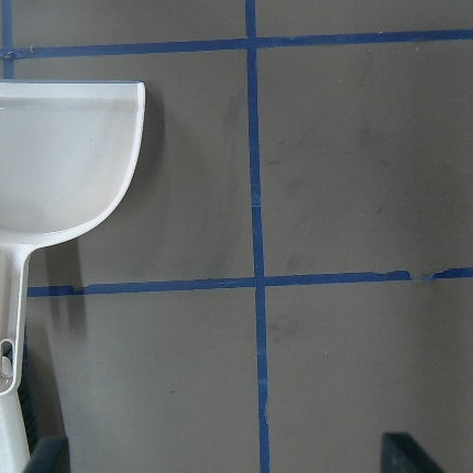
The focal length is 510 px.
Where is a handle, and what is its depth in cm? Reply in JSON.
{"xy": [10, 264], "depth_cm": 45.1}
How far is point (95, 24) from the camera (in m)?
0.500
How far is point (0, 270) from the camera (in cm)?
44.7
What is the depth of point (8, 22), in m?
0.499
